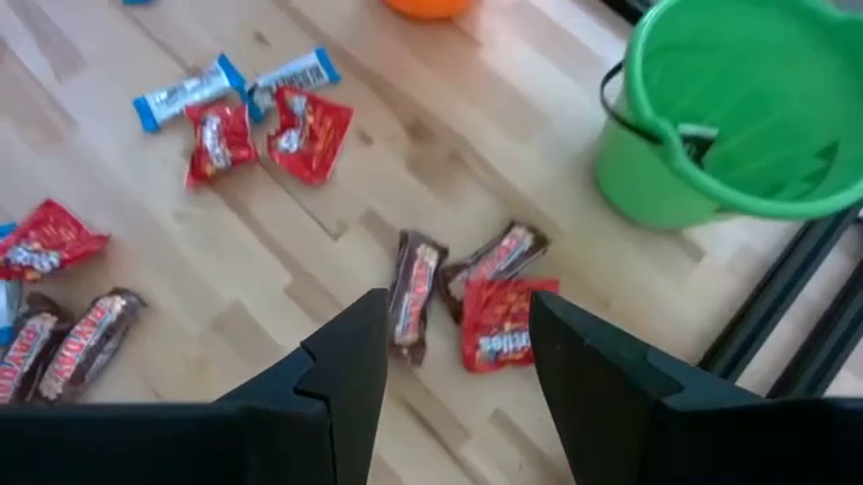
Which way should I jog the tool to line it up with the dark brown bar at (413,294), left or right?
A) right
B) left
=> B
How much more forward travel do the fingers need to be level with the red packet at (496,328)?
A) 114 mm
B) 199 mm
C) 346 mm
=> B
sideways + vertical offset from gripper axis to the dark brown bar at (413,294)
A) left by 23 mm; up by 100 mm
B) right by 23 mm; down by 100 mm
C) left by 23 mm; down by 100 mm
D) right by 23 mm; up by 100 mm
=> C
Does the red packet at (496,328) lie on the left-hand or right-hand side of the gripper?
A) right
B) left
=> A
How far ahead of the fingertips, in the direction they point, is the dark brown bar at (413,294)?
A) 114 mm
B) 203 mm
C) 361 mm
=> B
